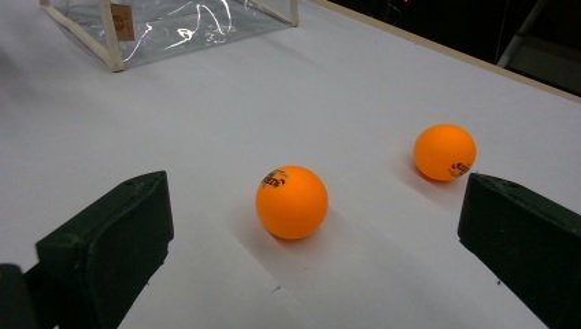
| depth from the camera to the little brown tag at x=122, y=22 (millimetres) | 277 |
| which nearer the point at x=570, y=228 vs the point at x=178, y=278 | point at x=570, y=228 |
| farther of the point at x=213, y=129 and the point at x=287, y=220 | point at x=213, y=129 |
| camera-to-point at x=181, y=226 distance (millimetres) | 170 |
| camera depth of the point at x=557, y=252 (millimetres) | 63 |
